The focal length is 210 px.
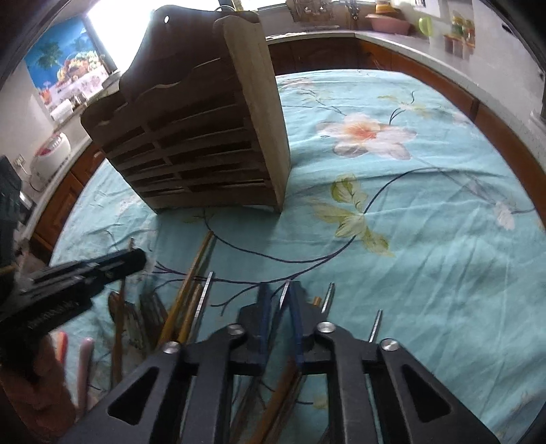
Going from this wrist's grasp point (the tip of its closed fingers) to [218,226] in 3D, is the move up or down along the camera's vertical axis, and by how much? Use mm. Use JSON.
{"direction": "up", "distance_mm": 42}

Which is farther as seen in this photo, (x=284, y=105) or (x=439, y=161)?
(x=284, y=105)

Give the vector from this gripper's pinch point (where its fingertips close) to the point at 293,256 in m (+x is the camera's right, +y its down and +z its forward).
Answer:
(0.010, -0.022, 0.008)

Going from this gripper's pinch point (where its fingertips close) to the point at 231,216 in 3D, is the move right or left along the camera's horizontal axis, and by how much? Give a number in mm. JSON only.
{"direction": "left", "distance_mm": 38}

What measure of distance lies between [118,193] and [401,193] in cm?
36.4

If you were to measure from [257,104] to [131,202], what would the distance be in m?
0.220

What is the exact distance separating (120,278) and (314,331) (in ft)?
0.459

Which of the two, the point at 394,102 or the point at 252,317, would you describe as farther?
the point at 394,102

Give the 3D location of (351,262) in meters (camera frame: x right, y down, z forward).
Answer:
(0.047, 0.017, 0.126)

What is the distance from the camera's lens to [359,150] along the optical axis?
0.583 feet

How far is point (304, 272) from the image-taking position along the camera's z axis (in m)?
0.130

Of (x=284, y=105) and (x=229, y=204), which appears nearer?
(x=229, y=204)

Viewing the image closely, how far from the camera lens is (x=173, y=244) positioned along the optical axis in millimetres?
167

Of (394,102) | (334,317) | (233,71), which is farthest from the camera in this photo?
(394,102)

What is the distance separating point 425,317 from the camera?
94 mm

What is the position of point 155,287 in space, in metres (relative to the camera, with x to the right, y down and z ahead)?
(-0.099, 0.043, 0.147)

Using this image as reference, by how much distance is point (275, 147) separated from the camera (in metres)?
0.136

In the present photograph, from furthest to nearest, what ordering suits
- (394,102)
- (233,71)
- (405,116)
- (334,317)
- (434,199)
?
1. (394,102)
2. (405,116)
3. (434,199)
4. (334,317)
5. (233,71)

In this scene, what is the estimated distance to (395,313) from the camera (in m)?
0.102

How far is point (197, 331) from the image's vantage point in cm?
12.2

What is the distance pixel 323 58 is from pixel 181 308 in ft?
4.111

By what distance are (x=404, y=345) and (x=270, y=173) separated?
13.4 centimetres

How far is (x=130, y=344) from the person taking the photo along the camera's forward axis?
0.406 ft

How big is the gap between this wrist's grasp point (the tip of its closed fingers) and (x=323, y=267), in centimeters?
3.2

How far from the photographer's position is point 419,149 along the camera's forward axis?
16.4cm

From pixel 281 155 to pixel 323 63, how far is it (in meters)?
1.139

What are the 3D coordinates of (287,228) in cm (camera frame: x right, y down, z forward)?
(0.7, -0.4, 15.0)
